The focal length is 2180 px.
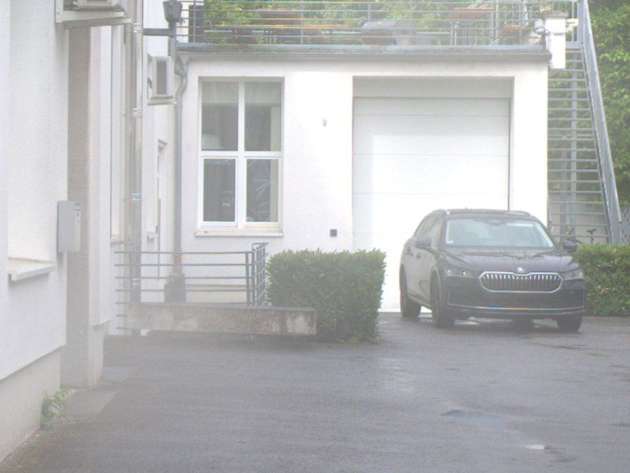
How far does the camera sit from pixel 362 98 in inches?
1309

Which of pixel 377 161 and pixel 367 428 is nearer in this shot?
pixel 367 428

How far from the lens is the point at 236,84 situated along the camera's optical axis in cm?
3381

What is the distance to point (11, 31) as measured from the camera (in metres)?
10.9

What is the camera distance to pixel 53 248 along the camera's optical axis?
518 inches

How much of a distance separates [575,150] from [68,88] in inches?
1034

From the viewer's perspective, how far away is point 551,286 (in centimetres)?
2638

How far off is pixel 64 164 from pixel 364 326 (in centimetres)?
1051

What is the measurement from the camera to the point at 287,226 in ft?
110

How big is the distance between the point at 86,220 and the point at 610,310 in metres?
18.6

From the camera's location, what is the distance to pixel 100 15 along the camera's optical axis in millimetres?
13273

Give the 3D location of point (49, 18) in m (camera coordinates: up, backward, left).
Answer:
(1.32, -13.20, 1.61)

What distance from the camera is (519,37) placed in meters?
37.6

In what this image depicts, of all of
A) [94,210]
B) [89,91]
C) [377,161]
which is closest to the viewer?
[94,210]

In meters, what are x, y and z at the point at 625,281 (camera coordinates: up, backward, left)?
(-0.65, -31.20, -4.41)

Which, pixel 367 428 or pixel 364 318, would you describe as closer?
pixel 367 428

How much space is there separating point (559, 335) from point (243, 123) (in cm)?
1422

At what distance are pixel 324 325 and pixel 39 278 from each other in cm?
1047

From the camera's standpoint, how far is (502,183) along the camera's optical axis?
34.0m

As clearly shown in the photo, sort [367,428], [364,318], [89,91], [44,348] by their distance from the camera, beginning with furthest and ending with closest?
[364,318] → [89,91] → [367,428] → [44,348]

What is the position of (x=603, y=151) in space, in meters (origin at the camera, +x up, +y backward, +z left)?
(1.67, -43.45, -5.71)

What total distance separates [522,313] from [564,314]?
0.51 meters

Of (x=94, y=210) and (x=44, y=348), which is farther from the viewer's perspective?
(x=94, y=210)
